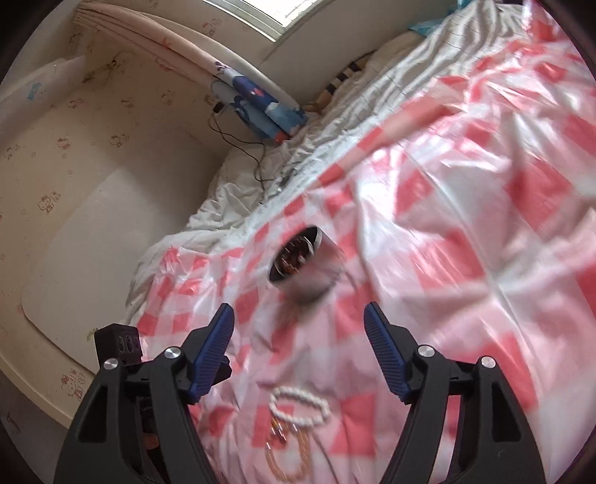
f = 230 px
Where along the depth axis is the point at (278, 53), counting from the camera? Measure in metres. Measured from the camera, the point at (278, 53) is 0.793 metres away.
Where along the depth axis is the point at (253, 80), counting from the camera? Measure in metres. Measured from the camera, the point at (253, 80) is 0.806 metres away.
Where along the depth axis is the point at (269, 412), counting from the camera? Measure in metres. Measured from the camera, the point at (269, 412) is 0.204 metres away.
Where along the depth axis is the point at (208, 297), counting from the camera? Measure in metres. Measured from the camera, the point at (208, 297) is 0.527 metres away.
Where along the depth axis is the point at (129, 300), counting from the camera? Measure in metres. Measured from the camera, the point at (129, 300) is 0.563 metres away.
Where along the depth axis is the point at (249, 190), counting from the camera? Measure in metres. Measured from the camera, the point at (249, 190) is 0.925 metres away.
